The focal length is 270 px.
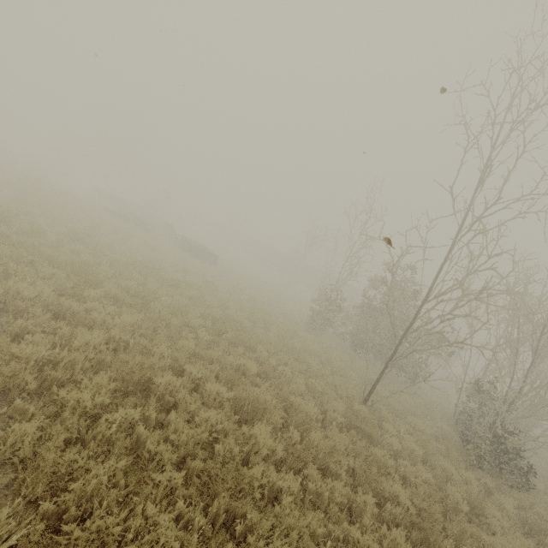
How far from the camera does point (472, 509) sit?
720 cm

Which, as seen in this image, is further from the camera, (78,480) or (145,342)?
(145,342)

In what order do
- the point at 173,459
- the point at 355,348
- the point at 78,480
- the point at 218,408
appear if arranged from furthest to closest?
the point at 355,348 → the point at 218,408 → the point at 173,459 → the point at 78,480

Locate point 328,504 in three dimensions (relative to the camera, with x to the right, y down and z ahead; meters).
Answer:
(1.04, 4.41, 5.23)

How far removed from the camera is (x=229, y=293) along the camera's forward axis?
18078 millimetres

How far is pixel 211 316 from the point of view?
12.0 metres

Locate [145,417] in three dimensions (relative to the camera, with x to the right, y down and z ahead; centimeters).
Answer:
(-233, 261, 499)

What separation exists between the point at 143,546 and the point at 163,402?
2878 mm

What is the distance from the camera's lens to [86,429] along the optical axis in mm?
4375

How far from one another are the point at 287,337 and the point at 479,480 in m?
8.38

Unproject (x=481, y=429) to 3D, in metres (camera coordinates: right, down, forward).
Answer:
(7.98, 5.97, 10.53)

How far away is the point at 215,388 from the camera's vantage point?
6.20m

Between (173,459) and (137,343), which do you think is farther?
(137,343)

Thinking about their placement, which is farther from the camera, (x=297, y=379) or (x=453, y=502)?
(x=297, y=379)

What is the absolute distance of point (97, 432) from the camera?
411cm

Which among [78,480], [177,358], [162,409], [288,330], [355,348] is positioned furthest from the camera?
[355,348]

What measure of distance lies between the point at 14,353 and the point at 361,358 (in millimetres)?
18086

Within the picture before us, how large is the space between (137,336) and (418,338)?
340 inches

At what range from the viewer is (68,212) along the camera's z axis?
17125mm

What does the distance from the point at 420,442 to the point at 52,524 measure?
1032 centimetres
